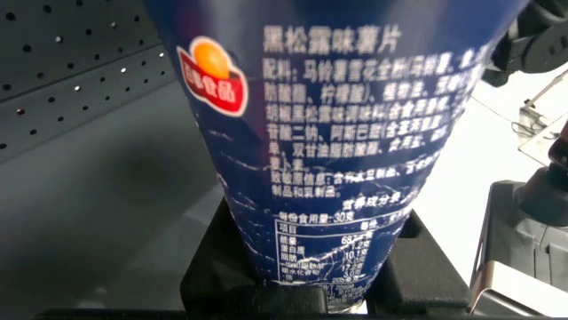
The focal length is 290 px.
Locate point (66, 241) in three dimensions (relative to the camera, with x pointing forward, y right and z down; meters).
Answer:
(0.222, -0.167, 0.059)

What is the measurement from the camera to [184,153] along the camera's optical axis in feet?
1.016

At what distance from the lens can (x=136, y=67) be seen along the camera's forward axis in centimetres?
31.3

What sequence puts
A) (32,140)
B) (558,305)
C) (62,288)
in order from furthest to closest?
1. (558,305)
2. (32,140)
3. (62,288)

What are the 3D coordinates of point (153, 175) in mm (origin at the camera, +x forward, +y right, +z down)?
(281, -125, 11)

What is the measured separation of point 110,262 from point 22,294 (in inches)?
2.05

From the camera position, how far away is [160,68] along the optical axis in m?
0.341

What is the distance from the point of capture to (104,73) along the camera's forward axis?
11.20 inches

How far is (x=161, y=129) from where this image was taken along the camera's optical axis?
1.053ft

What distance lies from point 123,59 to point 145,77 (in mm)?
36

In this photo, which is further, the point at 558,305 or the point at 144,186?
the point at 558,305

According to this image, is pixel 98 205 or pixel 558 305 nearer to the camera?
pixel 98 205

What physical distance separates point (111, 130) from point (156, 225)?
12.3 centimetres

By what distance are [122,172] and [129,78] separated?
11.0 centimetres

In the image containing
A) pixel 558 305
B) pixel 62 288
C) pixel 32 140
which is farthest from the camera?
pixel 558 305

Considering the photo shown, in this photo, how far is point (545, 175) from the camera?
1.520 feet

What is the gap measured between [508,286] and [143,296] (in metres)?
0.465

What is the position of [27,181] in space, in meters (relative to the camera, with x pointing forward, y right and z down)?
(0.242, -0.216, 0.015)

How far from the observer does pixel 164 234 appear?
0.248 meters

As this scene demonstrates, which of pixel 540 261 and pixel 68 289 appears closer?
pixel 68 289

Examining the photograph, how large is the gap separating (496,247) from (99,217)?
1.756 ft

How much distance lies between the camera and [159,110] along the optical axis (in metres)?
0.337

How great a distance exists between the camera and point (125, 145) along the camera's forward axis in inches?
11.57
